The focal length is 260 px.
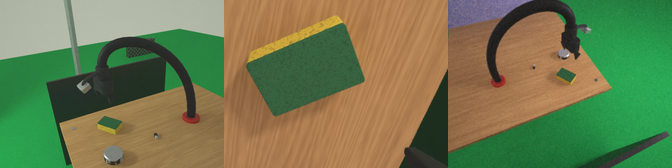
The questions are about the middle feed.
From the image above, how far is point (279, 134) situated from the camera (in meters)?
0.357

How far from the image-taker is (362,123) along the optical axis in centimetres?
37.3

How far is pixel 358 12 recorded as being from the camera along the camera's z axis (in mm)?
298

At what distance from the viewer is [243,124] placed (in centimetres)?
33.8

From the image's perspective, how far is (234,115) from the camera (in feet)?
1.080

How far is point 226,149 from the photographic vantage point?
13.87 inches

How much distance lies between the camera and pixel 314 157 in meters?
0.387
